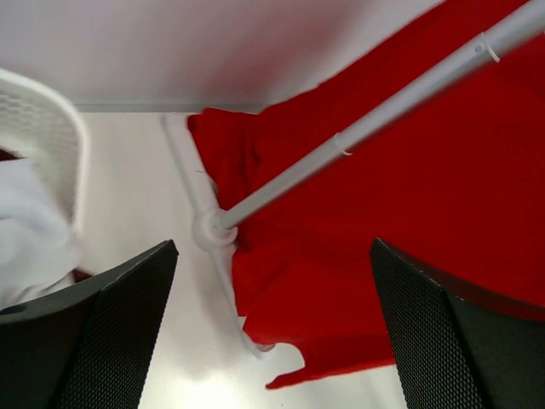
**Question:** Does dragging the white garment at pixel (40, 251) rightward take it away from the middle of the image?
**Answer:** No.

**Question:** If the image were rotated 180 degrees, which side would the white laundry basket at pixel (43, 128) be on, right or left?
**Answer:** Right.

